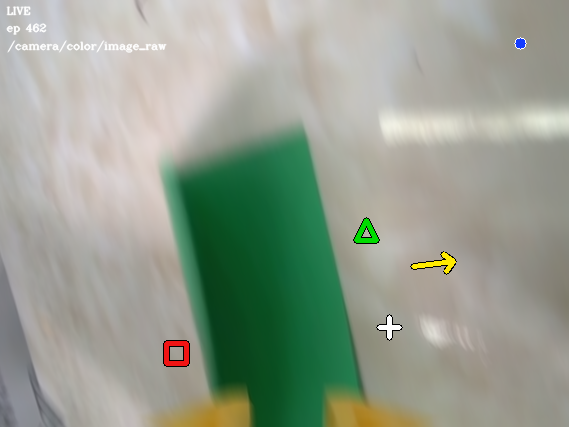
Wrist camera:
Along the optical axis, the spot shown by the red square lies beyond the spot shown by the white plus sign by 11.7 cm.
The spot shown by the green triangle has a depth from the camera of 13.5 cm.
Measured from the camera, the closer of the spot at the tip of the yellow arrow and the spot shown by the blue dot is the spot shown by the blue dot.
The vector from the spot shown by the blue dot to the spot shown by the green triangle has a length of 6.1 cm.
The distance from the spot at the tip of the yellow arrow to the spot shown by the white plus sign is 3.2 cm.
